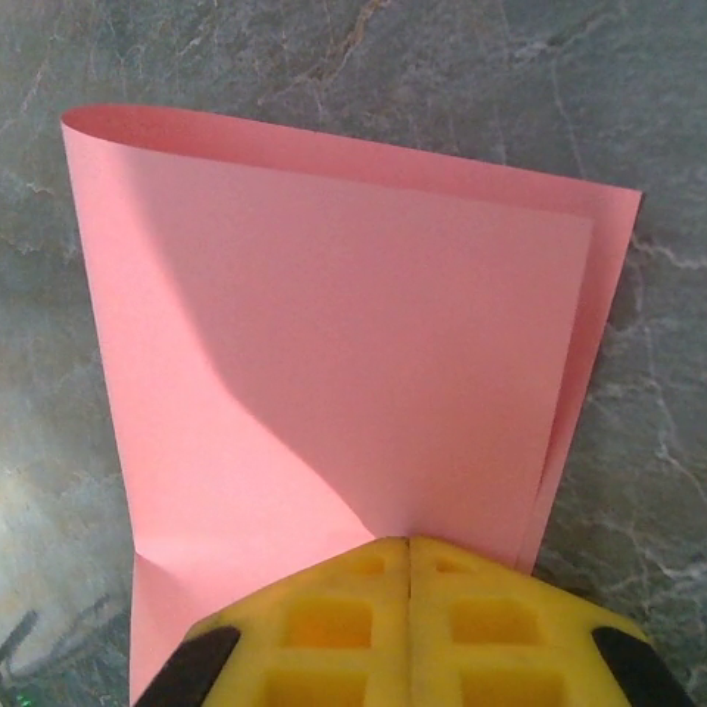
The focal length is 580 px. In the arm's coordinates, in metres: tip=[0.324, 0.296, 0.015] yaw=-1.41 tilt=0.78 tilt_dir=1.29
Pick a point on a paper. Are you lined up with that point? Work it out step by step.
Paper: pixel (352, 327)
Where the gripper would land if it went straight down: (420, 563)
Error right in the image: about -0.005 m
Error up in the image: about 0.038 m
Image right, in the arm's axes = (cos(yaw), sin(yaw)) = (cos(-1.41), sin(-1.41)) = (0.160, -0.987)
Image up, in the arm's axes = (-sin(yaw), cos(yaw)) = (0.987, 0.160)
Move = error right * image right + error up * image up = -0.005 * (0.160, -0.987) + 0.038 * (0.987, 0.160) = (0.037, 0.011) m
Goal = tip + move = (0.324, 0.296) + (0.037, 0.011) = (0.361, 0.307) m
Distance to move = sqrt(0.037^2 + 0.011^2) = 0.039 m
Lined up (within 0.02 m)? 0.039 >= 0.02, so no
